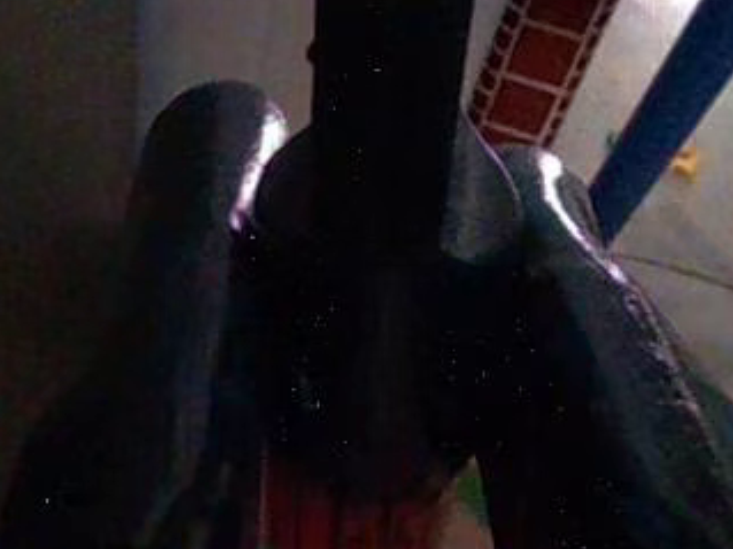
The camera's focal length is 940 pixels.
sensor-to-point at (587, 334) distance: 7.0 cm.
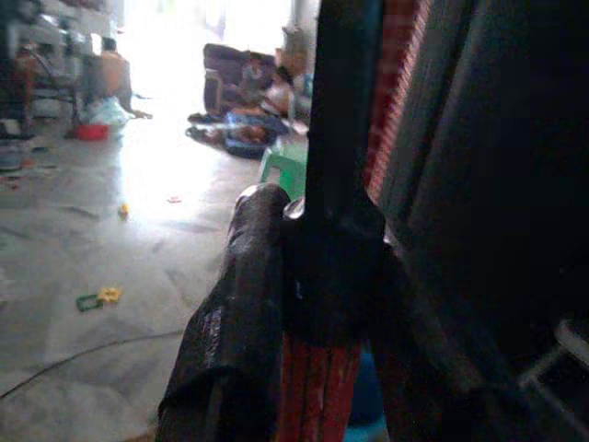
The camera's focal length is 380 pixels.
sensor-to-point at (394, 160) distance: 96.1 cm.
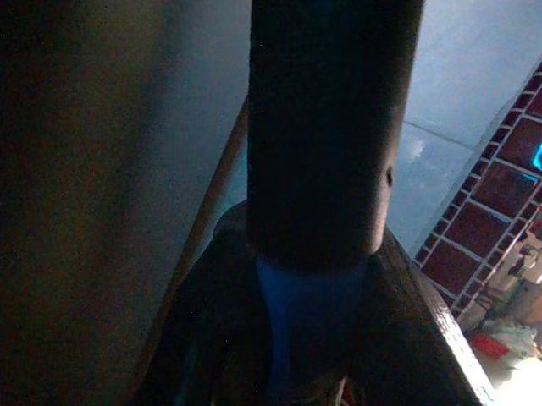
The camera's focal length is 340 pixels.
sensor-to-point at (350, 305) distance: 6.2 cm.
